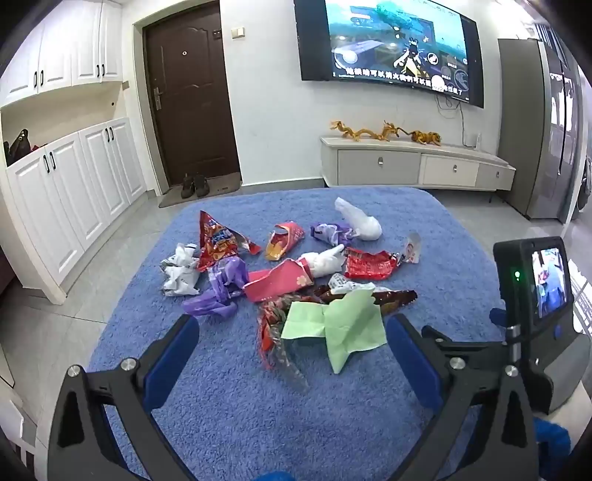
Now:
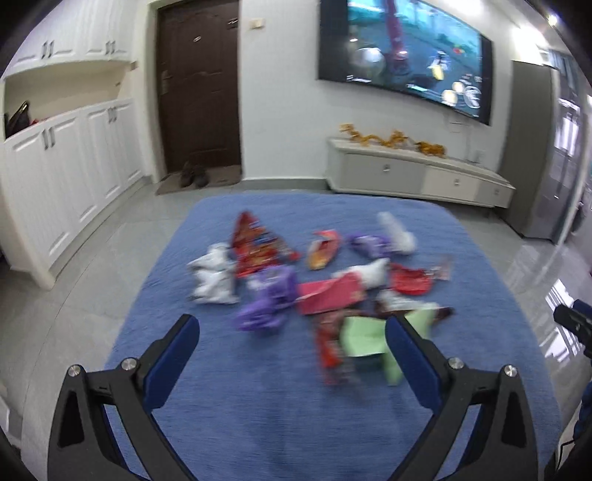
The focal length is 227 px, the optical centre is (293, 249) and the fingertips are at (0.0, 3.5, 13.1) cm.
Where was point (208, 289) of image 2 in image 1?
[173, 283]
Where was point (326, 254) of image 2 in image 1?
[284, 245]
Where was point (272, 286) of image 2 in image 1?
[219, 276]
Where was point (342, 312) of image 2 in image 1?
[284, 297]
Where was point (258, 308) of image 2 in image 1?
[208, 297]
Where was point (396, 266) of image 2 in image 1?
[355, 251]
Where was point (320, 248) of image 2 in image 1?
[277, 239]
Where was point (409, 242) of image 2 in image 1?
[371, 226]
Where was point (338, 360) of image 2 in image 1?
[272, 343]
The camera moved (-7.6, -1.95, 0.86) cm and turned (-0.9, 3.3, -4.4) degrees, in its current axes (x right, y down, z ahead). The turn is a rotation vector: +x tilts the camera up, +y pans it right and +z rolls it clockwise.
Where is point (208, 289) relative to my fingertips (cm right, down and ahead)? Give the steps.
Same point in image 1: (173, 283)
Lens distortion: too large to triangulate
Depth by eye ≈ 24.7 cm
Right of the camera ≈ -9.8 cm
Down from the camera ≈ 4.7 cm
From the fingertips = (right, down, depth) − fingertips = (-9.8, 4.7, 24.7) − (0.0, 3.5, 13.1) = (-9.8, 1.2, 11.6) cm
Between the fingers? no
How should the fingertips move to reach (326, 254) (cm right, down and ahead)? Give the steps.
Same point in image 1: (284, 245)
Lens distortion: small
With the camera's turn undone = (284, 245) rotated by (0.9, -3.3, 4.4) degrees = (271, 240)
Parallax in x = 271 − 326 = -55 px
Pixels from centre = 271 − 293 = -22 px
Depth = (focal length × move right − pixels from centre × move ahead) / parallax = (227 × (-7.6) − (-22) × 0.86) / (-55) = (-1725.2 − (-18.92)) / (-55) = -1706.28 / (-55) = 31.0 cm
Right of the camera = (x − centre x) × depth / focal length = (326 − 293) × 31.0 / 227 = 4.5 cm
Down from the camera = (y − centre y) × depth / focal length = (254 − 249) × 31.0 / 227 = 0.7 cm
From the fingertips = (right, down, depth) − fingertips = (4.5, 0.7, 31.0) − (0.0, 3.5, 13.1) = (4.5, -2.8, 17.9) cm
Between the fingers? no
